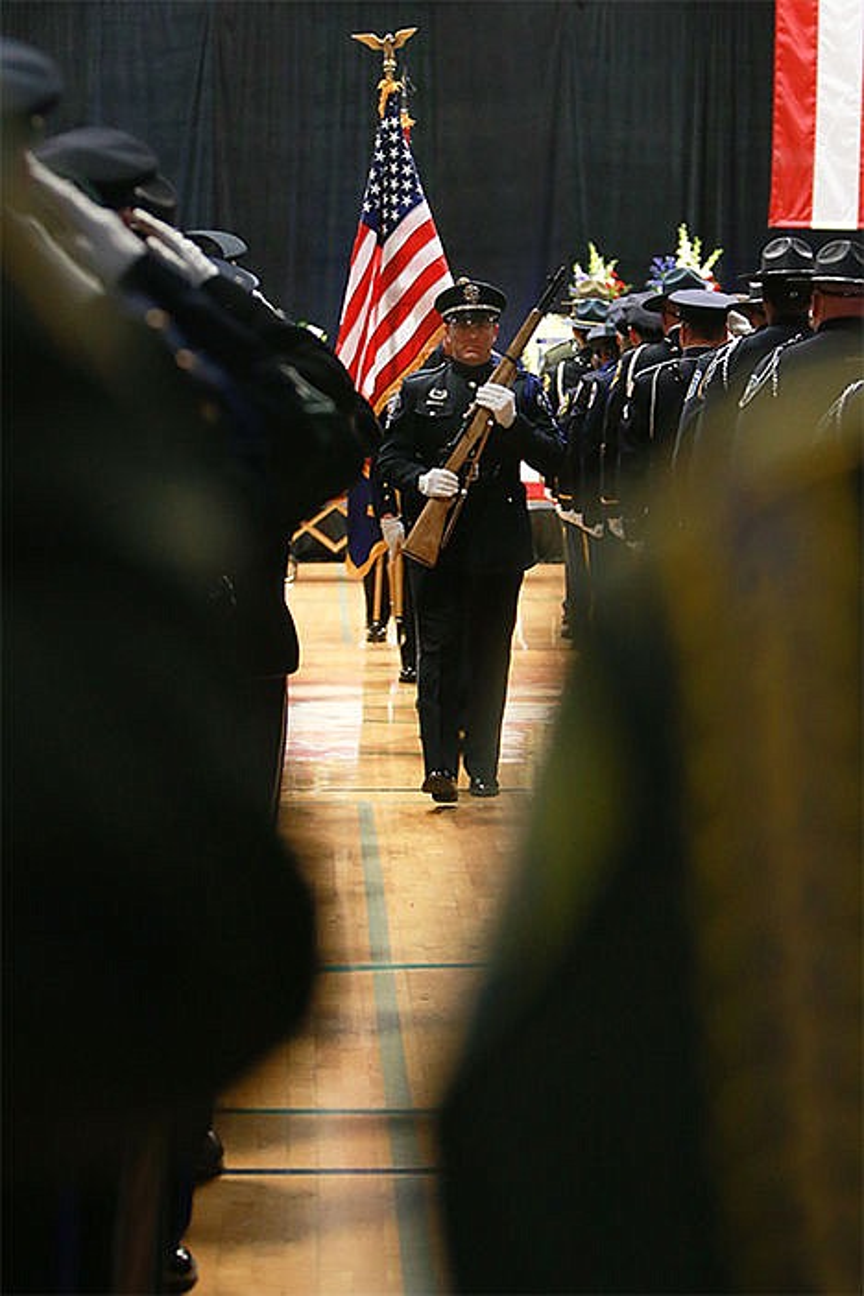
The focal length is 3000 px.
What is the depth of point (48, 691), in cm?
438.3
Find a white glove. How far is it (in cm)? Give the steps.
Location: (87, 226)
Opposite edges: (28, 154), (126, 270)
Apparent span = √((126 − 28)² + (270 − 154)²) = 152 px
Physical span ≈ 23.4 cm
Depth = focal length × physical span / apparent span = 3000 × 23.4 / 152 = 461.8 cm
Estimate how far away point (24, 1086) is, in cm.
440.9
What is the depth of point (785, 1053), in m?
3.875
